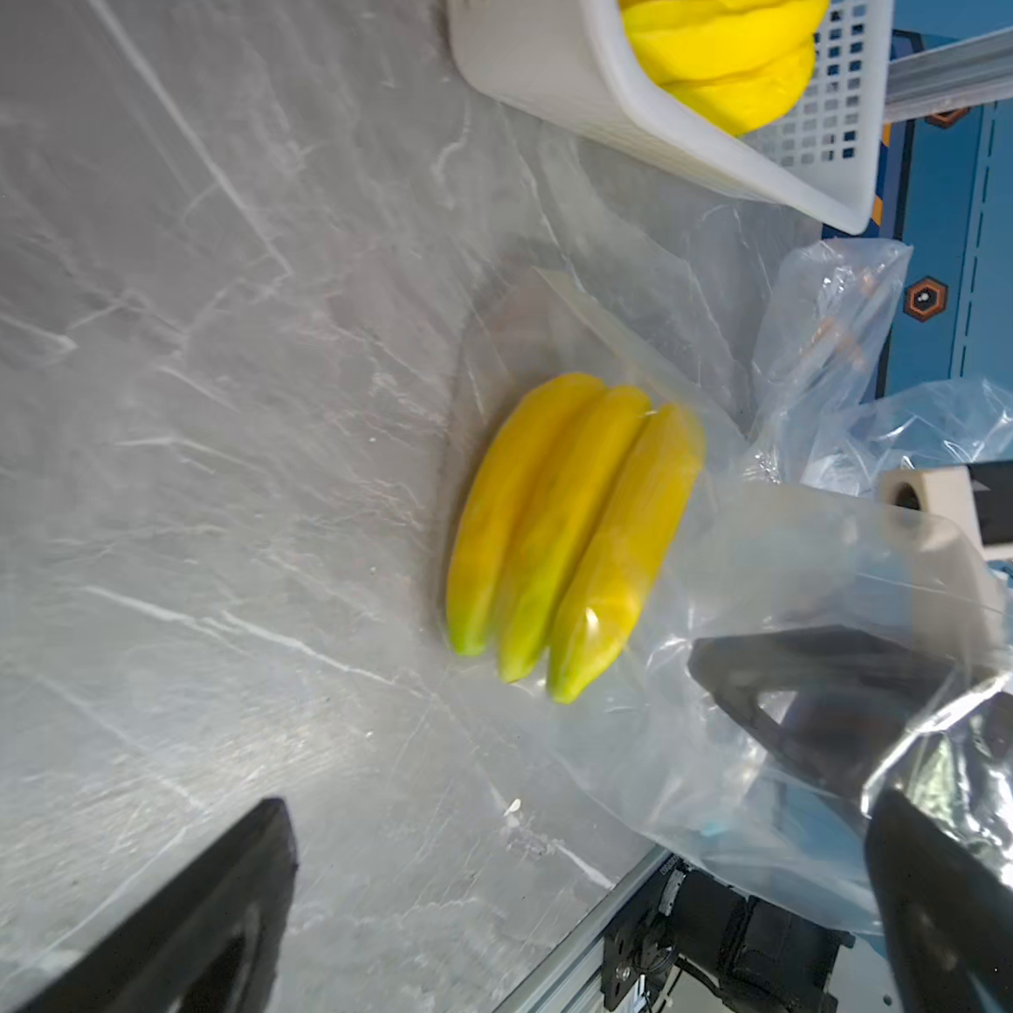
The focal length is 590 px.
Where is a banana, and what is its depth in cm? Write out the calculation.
Pixel: (563, 532)
Endpoints: (499, 659), (620, 387)
Span in pixels = sqrt((620 - 499)^2 + (659 - 387)^2) = 298 px
True span: about 13.1 cm
Distance from the camera = focal length * true span / span in pixels = 590 * 13.1 / 298 = 25.9 cm
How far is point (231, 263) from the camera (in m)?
0.196
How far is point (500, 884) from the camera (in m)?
0.347
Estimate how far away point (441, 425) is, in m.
0.273
